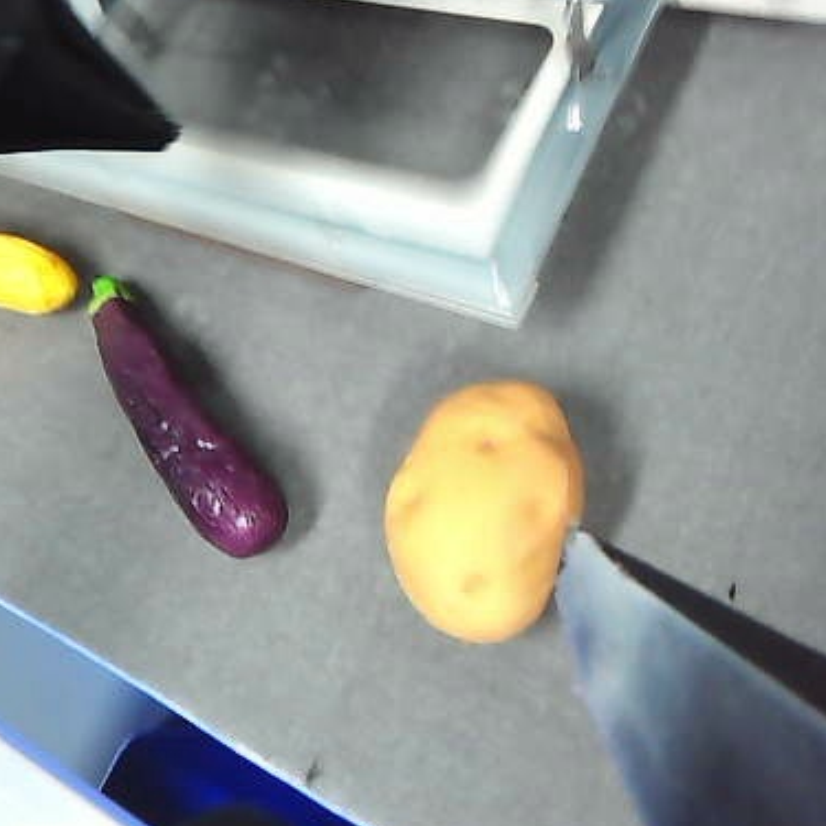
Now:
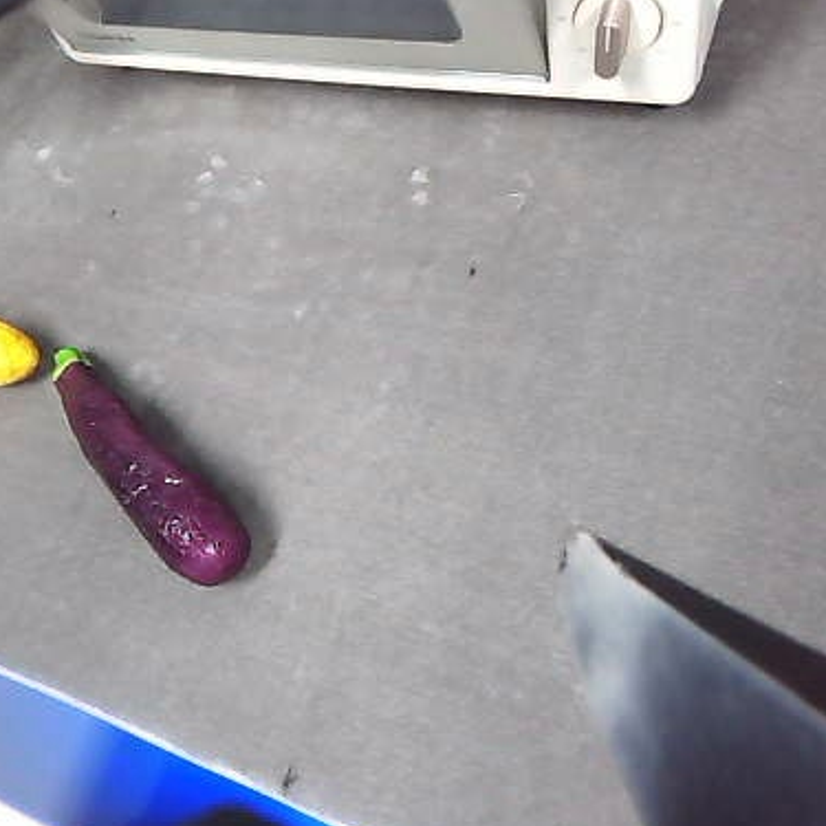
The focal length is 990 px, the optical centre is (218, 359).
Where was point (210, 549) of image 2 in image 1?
[242, 523]
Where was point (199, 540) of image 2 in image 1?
[230, 513]
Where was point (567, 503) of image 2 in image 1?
[647, 497]
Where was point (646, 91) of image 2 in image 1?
[795, 2]
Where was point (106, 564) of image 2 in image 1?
[138, 519]
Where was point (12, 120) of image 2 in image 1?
hidden
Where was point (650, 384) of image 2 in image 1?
[762, 365]
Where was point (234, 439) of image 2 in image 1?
[280, 392]
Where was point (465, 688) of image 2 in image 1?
[512, 696]
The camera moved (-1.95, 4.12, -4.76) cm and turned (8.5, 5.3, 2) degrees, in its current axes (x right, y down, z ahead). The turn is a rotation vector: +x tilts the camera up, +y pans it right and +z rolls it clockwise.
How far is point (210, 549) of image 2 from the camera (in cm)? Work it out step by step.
In image 1: (242, 523)
Lens distortion: small
Corrected for the turn = (242, 523) rotated by (-8.5, -5.3, -2) degrees = (158, 680)
Disparity in y = 680 - 549 = 131 px
Pixels from centre = 680 - 359 = 321 px
Depth = (focal length · move down - pixels from centre · move ahead) / disparity = (990 · 4.12 - 321 · (-4.76)) / 131 = (4078.8 - (-1527.96)) / 131 = 5606.76 / 131 = 42.8 cm
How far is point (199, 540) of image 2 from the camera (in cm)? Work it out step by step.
In image 1: (230, 513)
Lens distortion: small
Corrected for the turn = (230, 513) rotated by (-8.5, -5.3, -2) degrees = (145, 670)
Disparity in y = 670 - 540 = 130 px
Pixels from centre = 670 - 359 = 311 px
Depth = (focal length · move down - pixels from centre · move ahead) / disparity = (990 · 4.12 - 311 · (-4.76)) / 130 = (4078.8 - (-1480.36)) / 130 = 5559.16 / 130 = 42.8 cm
